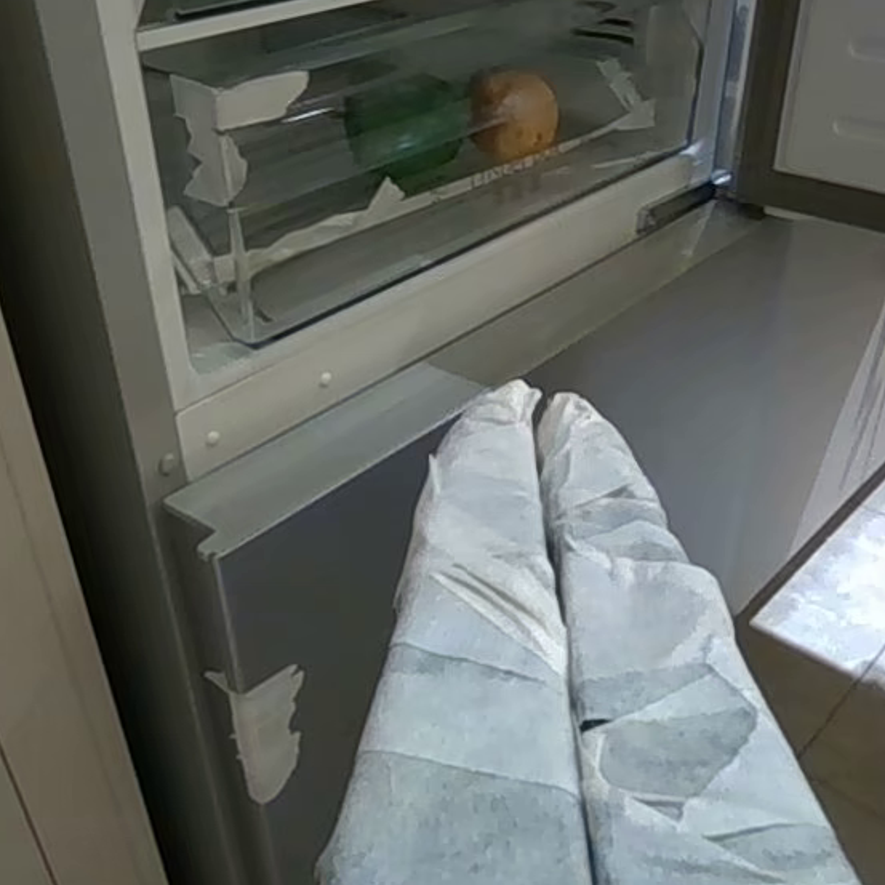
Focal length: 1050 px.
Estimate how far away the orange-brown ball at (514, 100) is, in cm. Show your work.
True span ≈ 6.1 cm
Edge pixels: (512, 69), (519, 159)
Apparent span = sqrt((519 - 512)^2 + (159 - 69)^2) = 90 px
Distance from the camera = focal length * true span / apparent span = 1050 * 6.1 / 90 = 71.2 cm
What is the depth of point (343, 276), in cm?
61.8
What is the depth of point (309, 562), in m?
0.570
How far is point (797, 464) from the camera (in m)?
1.440
